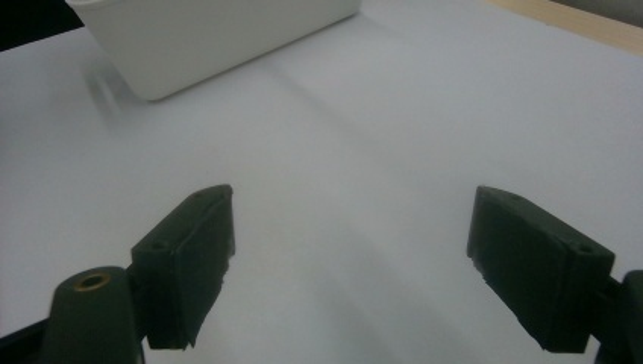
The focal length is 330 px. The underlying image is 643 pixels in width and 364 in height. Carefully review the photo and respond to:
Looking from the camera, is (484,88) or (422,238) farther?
(484,88)

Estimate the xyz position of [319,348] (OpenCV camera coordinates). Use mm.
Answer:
(-1, 84, 166)

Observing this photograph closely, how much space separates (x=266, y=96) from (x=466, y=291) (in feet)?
0.735

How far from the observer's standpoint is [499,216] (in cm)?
8.5

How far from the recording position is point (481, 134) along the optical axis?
24.6cm

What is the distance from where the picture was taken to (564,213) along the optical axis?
199 mm

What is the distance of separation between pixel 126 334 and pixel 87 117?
0.328m

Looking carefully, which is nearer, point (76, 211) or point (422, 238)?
point (422, 238)

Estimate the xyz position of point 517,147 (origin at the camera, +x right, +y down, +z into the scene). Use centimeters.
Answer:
(14.1, -2.4, 23.4)

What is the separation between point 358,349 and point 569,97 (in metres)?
0.254

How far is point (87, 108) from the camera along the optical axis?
1.028 ft

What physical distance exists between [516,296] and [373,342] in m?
0.102

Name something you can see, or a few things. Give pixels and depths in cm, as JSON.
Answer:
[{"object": "bin", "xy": [205, 38], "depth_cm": 29.3}]

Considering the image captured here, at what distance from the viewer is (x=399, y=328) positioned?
168 mm

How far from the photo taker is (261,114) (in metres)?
0.284

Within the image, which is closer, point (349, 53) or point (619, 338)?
point (619, 338)

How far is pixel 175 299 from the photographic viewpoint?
0.214 ft

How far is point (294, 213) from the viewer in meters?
0.217
